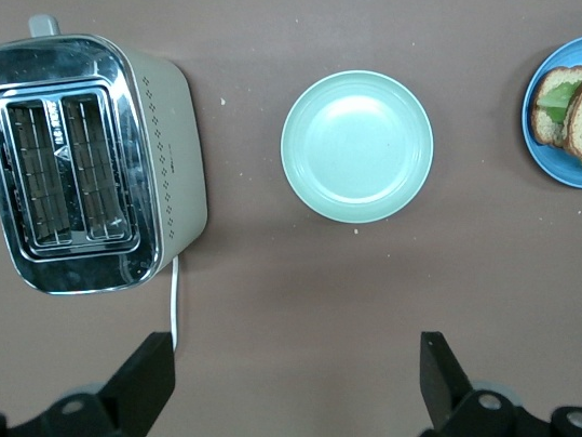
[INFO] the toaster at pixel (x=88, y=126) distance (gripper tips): 34.2 centimeters
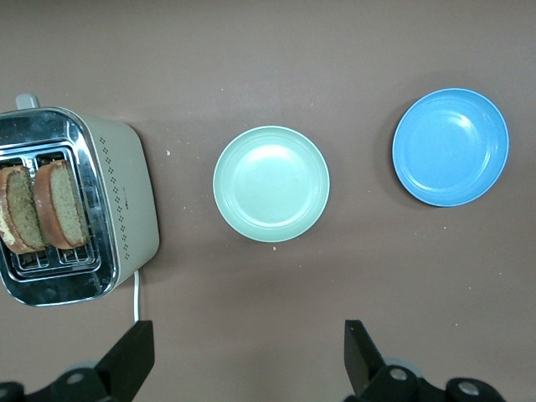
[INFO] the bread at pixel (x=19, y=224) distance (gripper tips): 34.6 centimeters
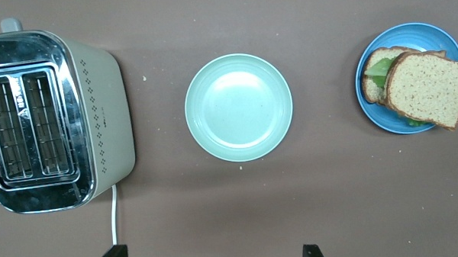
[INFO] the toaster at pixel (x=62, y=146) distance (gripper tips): 34.1 centimeters
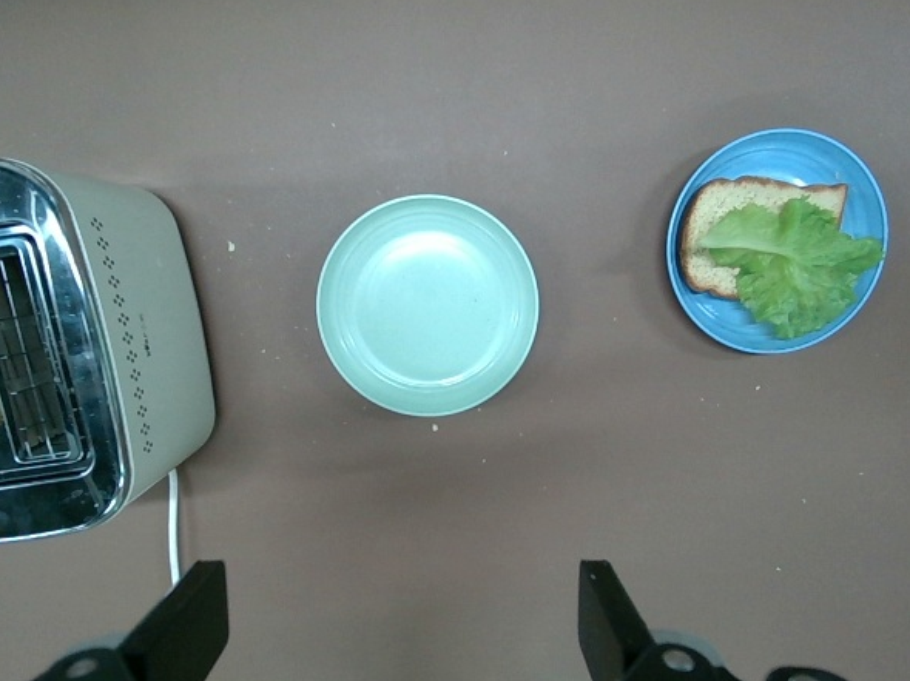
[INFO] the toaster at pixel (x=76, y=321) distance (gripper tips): 31.6 centimeters
